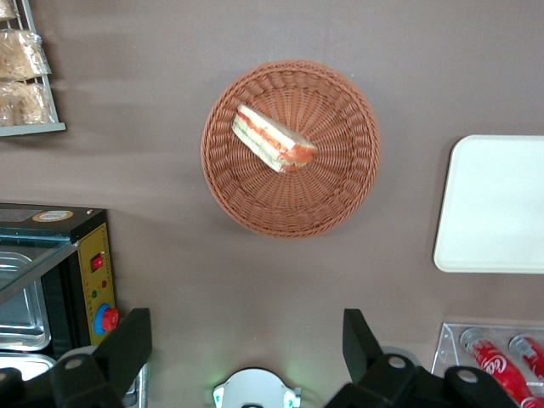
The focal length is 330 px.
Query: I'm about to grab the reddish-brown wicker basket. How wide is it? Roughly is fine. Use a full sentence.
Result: The real-world width of the reddish-brown wicker basket is close to 11 inches.
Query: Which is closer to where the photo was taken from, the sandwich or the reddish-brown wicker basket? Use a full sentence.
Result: Comparing the sandwich and the reddish-brown wicker basket, the smaller distance from the camera belongs to the sandwich.
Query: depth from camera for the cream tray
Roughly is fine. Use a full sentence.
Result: Along the camera's viewing axis, the cream tray is 24 inches out.
